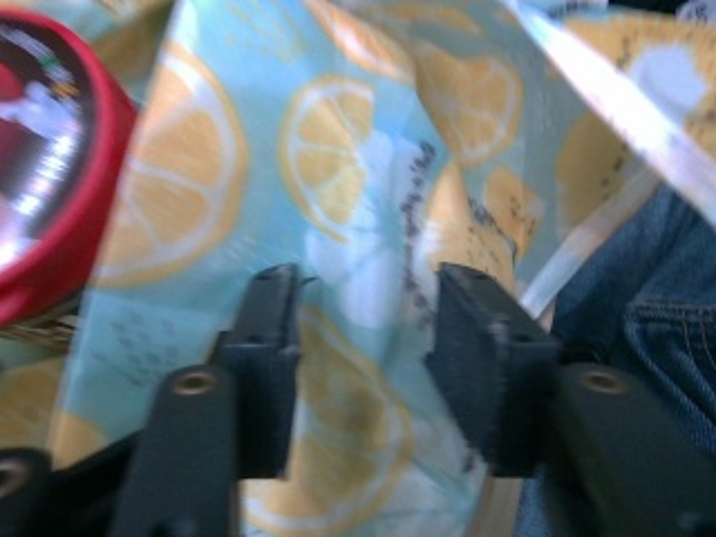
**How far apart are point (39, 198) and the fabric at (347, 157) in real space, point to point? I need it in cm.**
6.7 cm.

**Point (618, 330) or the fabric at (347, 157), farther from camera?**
Point (618, 330).

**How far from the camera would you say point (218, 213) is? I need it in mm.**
104 mm.

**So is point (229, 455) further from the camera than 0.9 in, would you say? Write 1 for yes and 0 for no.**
1

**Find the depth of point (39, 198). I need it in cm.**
8.2 cm.

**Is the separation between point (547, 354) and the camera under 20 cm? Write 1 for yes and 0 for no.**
1

